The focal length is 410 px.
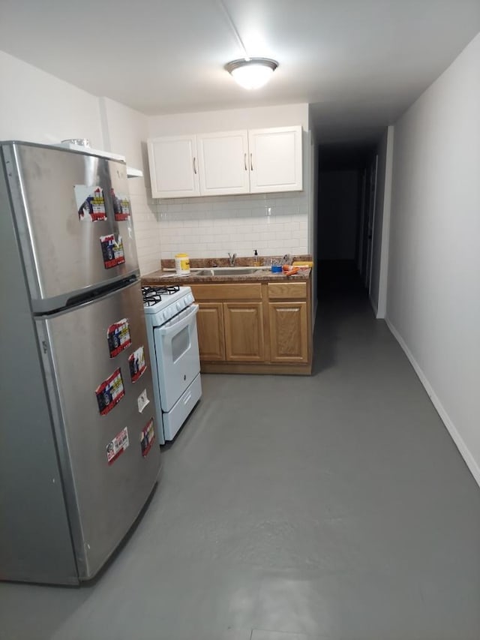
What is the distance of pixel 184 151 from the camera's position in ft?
12.2

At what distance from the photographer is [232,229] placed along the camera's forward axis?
4121mm

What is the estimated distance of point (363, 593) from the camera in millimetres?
1612

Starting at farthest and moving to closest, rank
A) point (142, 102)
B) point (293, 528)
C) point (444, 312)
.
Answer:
point (142, 102), point (444, 312), point (293, 528)

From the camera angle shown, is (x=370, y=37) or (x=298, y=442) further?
(x=298, y=442)

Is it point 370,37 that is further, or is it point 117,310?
point 370,37

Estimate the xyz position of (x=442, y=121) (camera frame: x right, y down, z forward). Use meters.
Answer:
(1.43, -1.40, 2.92)

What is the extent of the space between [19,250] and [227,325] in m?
2.43

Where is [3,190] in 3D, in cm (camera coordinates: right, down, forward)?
(-75, -41, 131)

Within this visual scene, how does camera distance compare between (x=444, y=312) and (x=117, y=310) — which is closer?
(x=117, y=310)

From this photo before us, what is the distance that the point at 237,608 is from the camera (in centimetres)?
158

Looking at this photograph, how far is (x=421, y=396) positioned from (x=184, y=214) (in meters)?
2.75

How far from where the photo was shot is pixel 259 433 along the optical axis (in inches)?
111

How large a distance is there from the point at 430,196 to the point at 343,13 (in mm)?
1695

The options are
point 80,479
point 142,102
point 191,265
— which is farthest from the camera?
point 191,265

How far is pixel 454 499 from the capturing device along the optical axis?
209cm

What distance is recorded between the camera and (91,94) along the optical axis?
3.09m

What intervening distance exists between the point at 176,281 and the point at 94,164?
2019 millimetres

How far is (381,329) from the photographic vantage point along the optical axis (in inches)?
194

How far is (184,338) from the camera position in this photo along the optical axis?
116 inches

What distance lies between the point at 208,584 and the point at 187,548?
0.23 meters

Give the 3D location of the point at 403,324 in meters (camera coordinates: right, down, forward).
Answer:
(1.68, 0.05, 4.23)

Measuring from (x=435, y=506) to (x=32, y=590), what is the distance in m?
1.88
